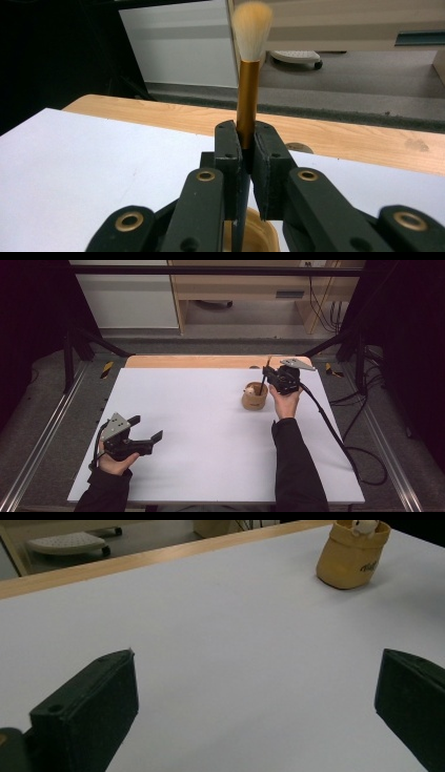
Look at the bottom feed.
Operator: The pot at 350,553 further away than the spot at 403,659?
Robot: yes
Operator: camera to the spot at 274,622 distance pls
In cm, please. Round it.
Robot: Roughly 32 cm.
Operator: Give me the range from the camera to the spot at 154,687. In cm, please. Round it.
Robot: Depth: 25 cm.
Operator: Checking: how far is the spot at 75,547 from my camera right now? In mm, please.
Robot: Depth: 1650 mm.
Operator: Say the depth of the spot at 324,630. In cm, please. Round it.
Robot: 31 cm from the camera.
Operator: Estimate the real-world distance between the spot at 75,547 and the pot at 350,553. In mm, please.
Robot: About 1729 mm apart.
